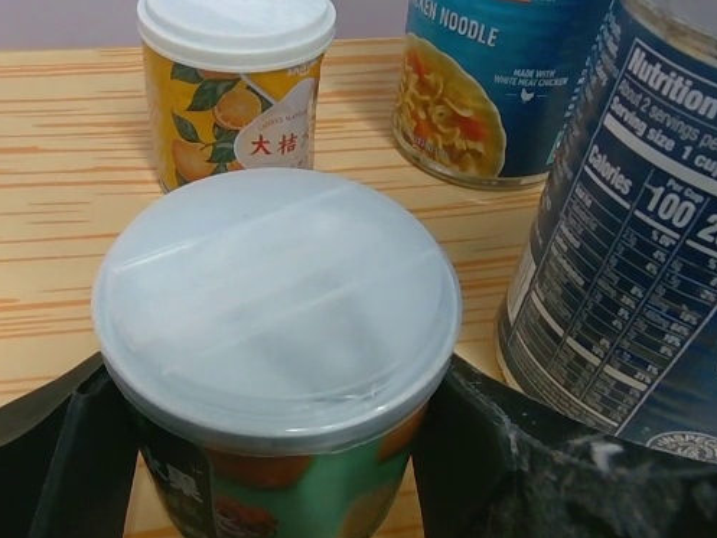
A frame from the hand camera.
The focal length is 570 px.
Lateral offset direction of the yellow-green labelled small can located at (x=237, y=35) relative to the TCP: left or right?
Left
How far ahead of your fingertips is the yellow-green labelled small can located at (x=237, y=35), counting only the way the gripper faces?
8.5 centimeters
